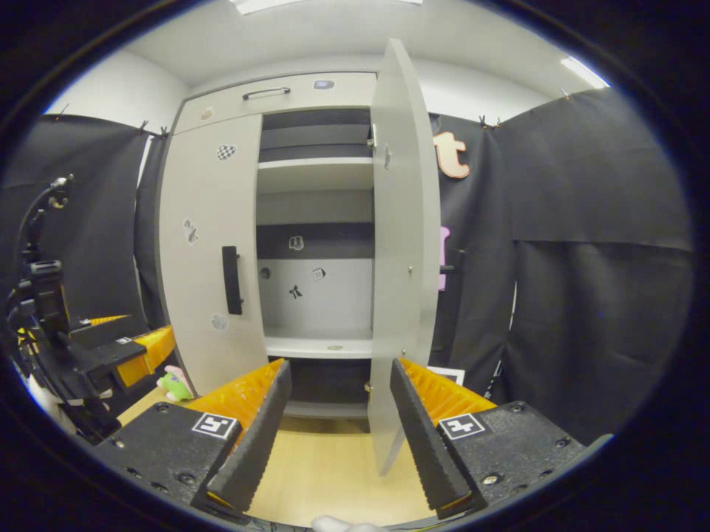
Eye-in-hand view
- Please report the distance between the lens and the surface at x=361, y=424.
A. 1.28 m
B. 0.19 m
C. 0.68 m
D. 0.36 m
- C.
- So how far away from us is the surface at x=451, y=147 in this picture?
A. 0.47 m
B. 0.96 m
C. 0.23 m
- B.
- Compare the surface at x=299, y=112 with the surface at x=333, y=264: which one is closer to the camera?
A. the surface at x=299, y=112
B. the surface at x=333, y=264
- A.
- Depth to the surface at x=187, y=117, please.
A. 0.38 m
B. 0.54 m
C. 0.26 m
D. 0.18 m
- A.
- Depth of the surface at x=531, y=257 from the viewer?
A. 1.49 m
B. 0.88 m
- B.
